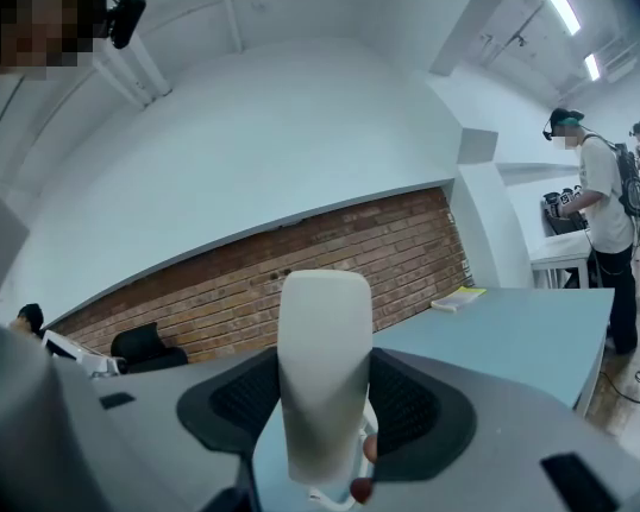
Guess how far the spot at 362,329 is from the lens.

91 millimeters.

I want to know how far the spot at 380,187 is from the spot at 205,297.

1067 millimeters.

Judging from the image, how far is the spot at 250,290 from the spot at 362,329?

877 millimeters.

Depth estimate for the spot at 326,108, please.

893 millimeters.

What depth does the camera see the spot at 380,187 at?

838 millimeters.

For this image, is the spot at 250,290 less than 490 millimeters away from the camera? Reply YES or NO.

NO.

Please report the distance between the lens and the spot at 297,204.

801 millimeters.

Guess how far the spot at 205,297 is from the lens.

854 millimeters.

